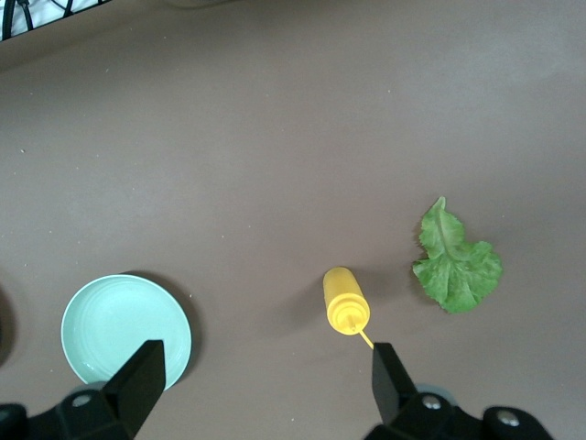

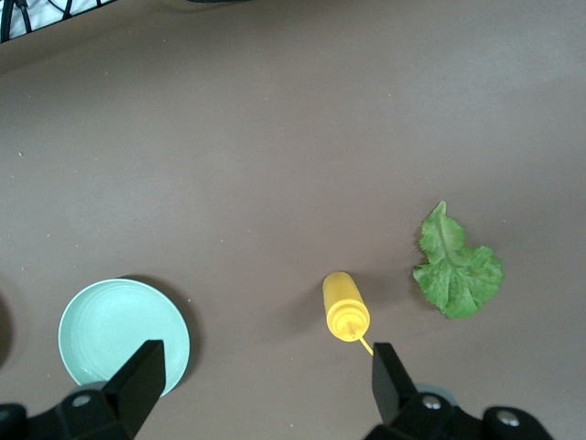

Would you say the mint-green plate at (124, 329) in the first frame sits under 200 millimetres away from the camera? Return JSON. {"estimate": false}
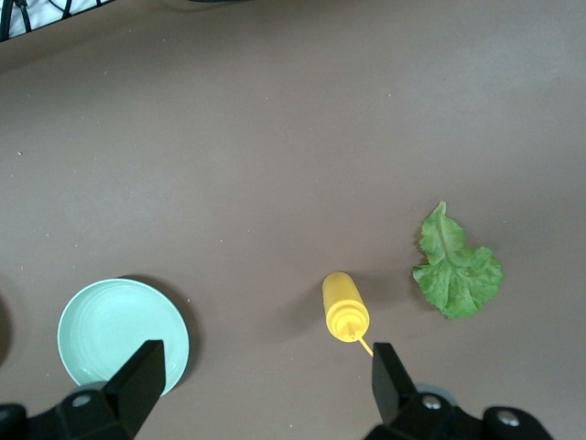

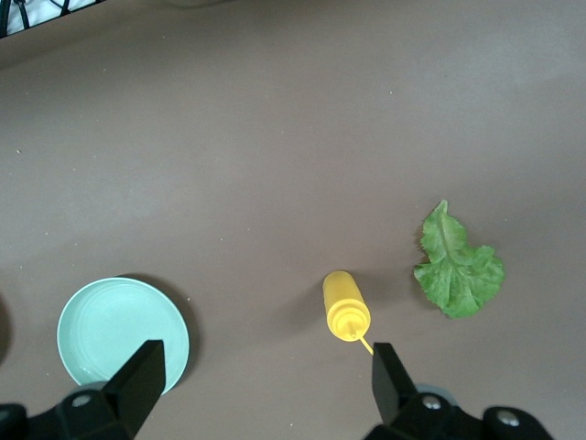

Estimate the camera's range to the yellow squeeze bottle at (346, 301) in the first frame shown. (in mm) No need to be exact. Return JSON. {"estimate_mm": 393}
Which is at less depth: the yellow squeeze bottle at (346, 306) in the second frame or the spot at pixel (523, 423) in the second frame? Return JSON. {"estimate": "spot at pixel (523, 423) in the second frame"}
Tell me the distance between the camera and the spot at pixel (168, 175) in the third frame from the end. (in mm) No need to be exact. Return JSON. {"estimate_mm": 517}
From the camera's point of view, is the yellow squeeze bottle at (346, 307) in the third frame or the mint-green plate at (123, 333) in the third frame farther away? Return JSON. {"estimate": "mint-green plate"}
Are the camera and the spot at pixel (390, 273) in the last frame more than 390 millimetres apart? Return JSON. {"estimate": true}
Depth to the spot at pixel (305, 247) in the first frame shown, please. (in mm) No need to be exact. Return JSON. {"estimate_mm": 527}
